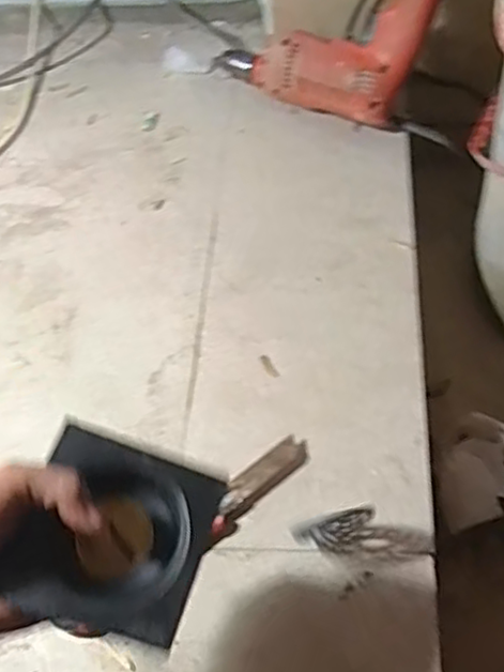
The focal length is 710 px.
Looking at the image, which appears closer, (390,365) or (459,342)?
(390,365)

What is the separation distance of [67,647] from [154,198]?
438mm

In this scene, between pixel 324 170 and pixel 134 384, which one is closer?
pixel 134 384

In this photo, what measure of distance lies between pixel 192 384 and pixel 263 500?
0.404ft

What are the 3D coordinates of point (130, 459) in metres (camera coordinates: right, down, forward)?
(-0.069, 0.070, 0.408)

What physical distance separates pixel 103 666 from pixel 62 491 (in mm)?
194

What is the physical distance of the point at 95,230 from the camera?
738 mm

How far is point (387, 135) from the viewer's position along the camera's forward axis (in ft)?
2.553

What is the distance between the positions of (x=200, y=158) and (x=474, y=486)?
1.456 ft

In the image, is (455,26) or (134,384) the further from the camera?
(455,26)

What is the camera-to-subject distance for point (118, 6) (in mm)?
926

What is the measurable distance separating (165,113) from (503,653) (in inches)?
25.76

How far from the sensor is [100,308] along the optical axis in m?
0.675

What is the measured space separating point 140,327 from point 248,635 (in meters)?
0.285

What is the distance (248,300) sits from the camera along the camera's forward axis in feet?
2.186

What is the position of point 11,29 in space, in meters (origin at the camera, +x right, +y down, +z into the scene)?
(-0.307, -0.394, 0.937)

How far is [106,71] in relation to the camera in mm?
904

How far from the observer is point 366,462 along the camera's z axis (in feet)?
1.824

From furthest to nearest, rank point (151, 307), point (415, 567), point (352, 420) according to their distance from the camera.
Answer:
point (151, 307)
point (352, 420)
point (415, 567)

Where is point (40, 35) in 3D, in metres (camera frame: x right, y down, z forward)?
(-0.267, -0.381, 0.922)

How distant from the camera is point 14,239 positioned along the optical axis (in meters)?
0.737

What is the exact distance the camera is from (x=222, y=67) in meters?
0.849

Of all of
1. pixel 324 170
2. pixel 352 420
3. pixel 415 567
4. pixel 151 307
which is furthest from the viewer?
pixel 324 170
